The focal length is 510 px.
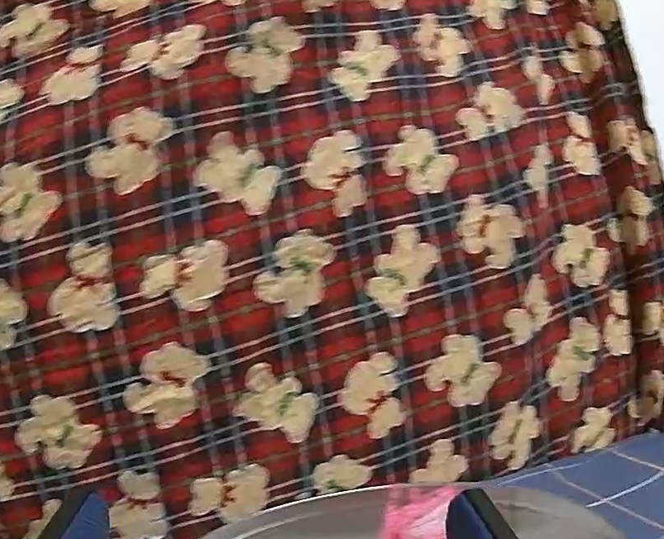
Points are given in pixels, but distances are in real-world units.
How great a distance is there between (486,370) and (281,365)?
0.207 meters

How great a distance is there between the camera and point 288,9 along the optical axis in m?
0.454

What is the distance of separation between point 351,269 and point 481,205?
0.509ft

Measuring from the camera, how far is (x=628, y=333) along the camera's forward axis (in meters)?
0.548

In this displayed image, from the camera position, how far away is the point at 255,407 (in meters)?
0.441

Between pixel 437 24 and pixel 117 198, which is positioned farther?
pixel 437 24

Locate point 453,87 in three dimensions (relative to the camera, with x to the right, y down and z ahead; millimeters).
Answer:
(135, -202, 523)

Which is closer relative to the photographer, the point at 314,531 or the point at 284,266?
the point at 314,531

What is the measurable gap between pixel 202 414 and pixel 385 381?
174mm

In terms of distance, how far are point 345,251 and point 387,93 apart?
0.172m

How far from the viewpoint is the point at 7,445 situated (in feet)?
1.202

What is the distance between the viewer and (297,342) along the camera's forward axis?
0.455m

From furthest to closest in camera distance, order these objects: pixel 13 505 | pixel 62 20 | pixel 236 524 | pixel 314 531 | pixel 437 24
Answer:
pixel 437 24
pixel 62 20
pixel 13 505
pixel 314 531
pixel 236 524

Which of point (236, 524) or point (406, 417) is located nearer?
point (236, 524)

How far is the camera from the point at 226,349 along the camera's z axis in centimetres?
43.0

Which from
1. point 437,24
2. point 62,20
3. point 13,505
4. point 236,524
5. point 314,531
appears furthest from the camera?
point 437,24

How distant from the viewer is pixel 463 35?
53.6 cm

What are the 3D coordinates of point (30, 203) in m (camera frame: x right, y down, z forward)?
(-0.258, -0.067, 0.385)

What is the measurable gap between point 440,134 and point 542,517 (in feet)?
1.232

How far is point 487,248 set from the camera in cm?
50.2

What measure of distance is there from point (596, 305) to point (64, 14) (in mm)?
655

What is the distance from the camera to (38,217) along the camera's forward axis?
38.6 cm

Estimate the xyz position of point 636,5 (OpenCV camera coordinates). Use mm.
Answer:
(501, -452, 641)
